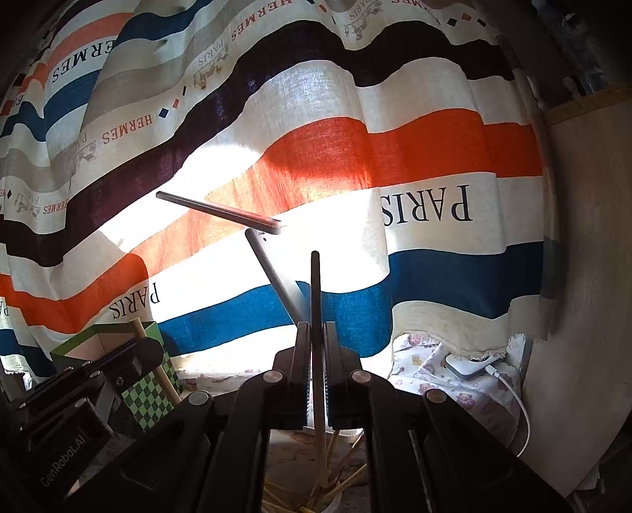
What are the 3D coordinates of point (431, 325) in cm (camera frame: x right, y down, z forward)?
(14.2, 7.3, 26.8)

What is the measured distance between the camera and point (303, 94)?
16.7 centimetres

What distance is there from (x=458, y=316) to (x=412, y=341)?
0.477ft

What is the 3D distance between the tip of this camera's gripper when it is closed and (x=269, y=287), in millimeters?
196

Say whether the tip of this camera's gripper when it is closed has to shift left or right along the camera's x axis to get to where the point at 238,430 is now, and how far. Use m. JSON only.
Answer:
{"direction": "left", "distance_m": 0.022}

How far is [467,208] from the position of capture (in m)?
0.188

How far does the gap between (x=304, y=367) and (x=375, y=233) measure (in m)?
0.139

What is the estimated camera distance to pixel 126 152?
0.240 meters

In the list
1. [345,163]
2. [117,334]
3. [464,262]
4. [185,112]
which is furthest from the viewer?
[117,334]

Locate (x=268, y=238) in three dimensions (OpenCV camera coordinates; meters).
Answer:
(-0.047, -0.027, 0.235)

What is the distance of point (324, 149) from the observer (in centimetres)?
17.7

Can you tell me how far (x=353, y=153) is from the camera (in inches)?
7.12

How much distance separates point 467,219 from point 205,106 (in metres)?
0.333

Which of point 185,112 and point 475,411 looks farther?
point 185,112

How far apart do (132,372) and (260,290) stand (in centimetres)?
22.7

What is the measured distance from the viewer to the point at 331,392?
0.074 meters

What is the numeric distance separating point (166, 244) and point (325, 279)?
0.897 ft

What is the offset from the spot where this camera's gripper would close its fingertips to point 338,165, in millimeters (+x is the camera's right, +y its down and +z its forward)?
(16, -116, 50)

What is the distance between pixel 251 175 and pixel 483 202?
0.787 feet

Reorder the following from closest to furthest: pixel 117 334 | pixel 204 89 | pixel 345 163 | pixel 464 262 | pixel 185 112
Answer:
pixel 345 163, pixel 464 262, pixel 204 89, pixel 185 112, pixel 117 334

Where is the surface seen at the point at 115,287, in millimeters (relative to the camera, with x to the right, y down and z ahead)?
(-329, 35, 297)

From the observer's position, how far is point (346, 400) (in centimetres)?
7.2

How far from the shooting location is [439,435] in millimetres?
48

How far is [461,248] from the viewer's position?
0.206m

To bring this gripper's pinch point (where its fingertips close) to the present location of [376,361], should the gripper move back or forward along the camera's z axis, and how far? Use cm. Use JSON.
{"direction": "forward", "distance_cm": 8.0}

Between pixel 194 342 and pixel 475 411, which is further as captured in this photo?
pixel 194 342
